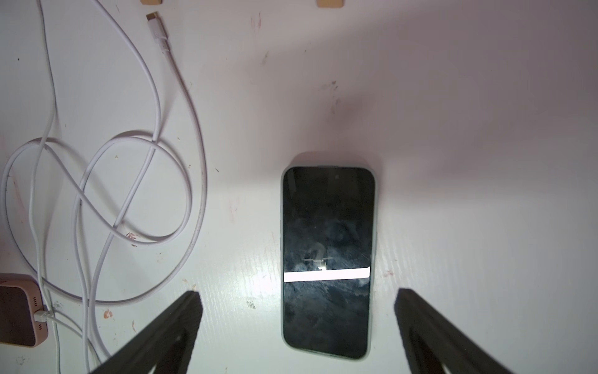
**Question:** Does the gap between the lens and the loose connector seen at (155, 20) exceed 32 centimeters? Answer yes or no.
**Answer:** No

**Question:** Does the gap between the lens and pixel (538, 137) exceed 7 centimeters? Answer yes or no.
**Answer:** Yes

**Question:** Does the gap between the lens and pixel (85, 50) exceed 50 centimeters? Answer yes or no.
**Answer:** No

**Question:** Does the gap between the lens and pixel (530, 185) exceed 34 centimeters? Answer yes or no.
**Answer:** No

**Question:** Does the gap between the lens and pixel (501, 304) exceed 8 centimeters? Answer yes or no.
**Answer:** Yes

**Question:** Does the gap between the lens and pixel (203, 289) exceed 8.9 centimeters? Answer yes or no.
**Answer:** Yes

